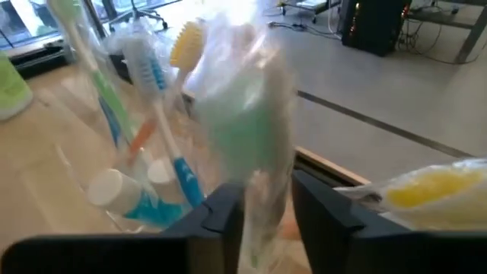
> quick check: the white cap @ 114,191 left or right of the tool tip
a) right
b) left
b)
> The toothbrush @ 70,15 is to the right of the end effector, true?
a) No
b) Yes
a)
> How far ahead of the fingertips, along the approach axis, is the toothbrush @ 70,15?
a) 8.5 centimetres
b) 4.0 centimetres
a)
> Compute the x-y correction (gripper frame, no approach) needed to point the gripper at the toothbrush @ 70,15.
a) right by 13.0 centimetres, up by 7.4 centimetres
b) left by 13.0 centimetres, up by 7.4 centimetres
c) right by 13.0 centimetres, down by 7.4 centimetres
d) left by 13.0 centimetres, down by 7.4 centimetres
b)
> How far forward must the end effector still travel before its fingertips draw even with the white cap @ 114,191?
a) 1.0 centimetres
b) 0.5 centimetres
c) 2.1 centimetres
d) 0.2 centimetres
c)
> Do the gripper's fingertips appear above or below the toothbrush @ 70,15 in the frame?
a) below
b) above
a)
